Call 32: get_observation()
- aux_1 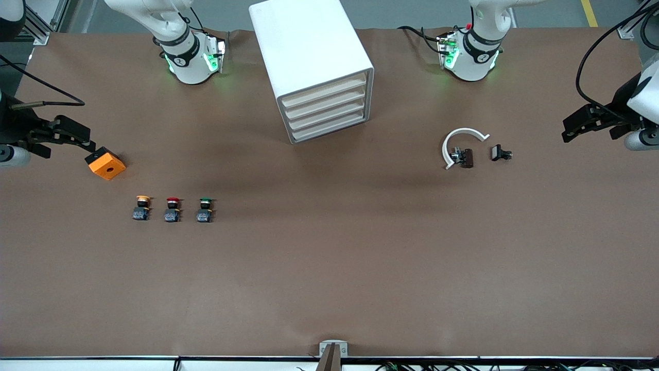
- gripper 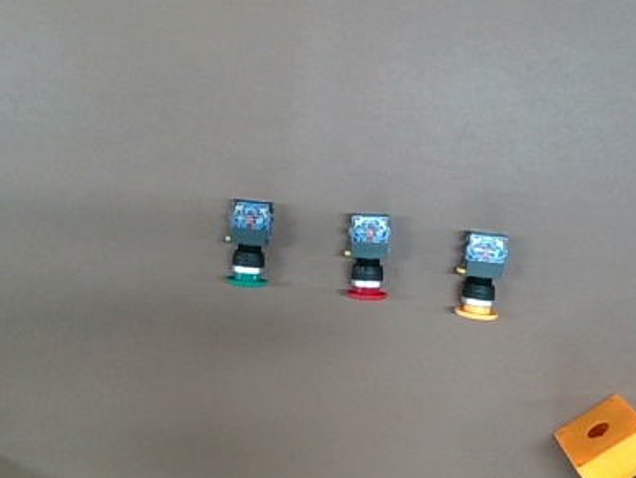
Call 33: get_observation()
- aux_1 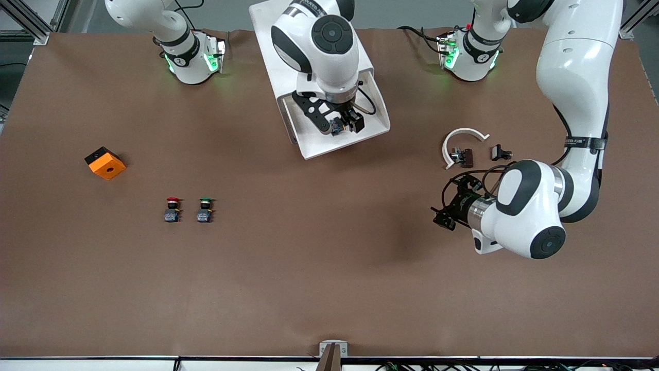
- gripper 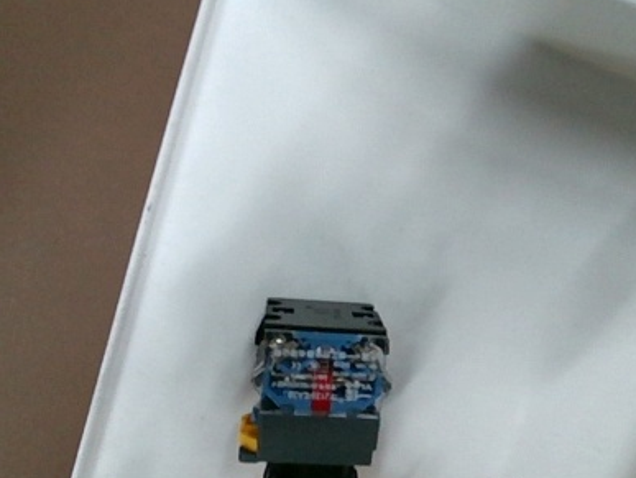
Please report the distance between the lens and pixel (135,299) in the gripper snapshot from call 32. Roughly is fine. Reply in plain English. That's 628 millimetres.
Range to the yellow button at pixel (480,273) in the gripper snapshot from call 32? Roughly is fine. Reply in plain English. Around 563 millimetres.
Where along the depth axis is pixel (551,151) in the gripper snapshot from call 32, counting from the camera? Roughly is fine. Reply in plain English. 568 millimetres.
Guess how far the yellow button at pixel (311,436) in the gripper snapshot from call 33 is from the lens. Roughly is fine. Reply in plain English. Around 175 millimetres.
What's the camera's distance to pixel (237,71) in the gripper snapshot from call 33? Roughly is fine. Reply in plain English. Pixel (237,71) in the gripper snapshot from call 33 sits about 173 millimetres away.
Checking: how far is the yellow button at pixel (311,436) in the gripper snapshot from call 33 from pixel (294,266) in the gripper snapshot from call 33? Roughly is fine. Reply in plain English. Around 50 millimetres, point to point.
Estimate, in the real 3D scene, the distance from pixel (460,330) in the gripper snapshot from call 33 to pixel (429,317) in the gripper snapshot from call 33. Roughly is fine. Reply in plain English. That's roughly 11 millimetres.
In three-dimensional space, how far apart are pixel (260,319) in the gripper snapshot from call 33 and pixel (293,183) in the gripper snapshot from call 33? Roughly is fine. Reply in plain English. Around 43 millimetres, point to point.
